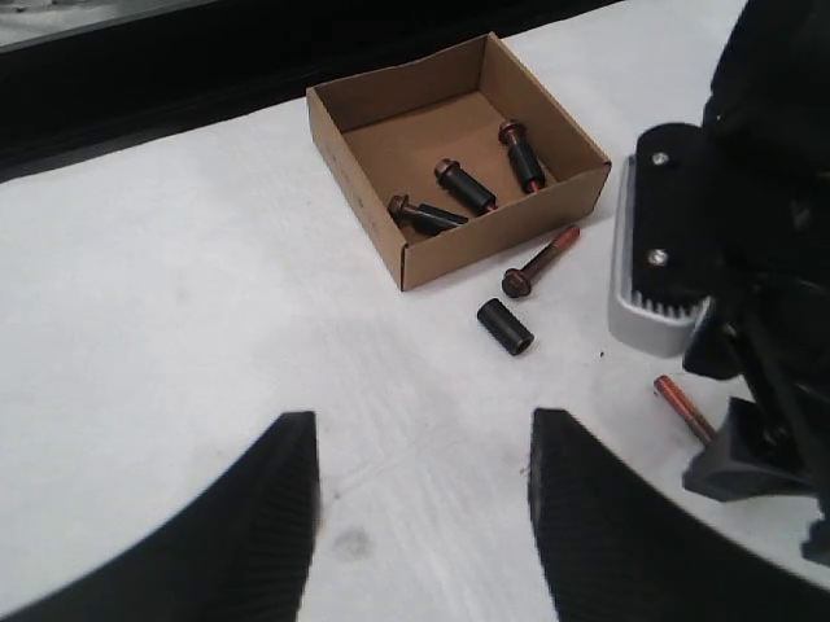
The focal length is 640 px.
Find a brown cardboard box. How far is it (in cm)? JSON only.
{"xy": [384, 123], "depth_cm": 48.7}
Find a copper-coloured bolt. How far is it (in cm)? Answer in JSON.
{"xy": [681, 404], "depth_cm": 36.2}
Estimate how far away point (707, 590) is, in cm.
6.4
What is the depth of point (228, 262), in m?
0.417
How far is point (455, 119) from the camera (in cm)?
49.2
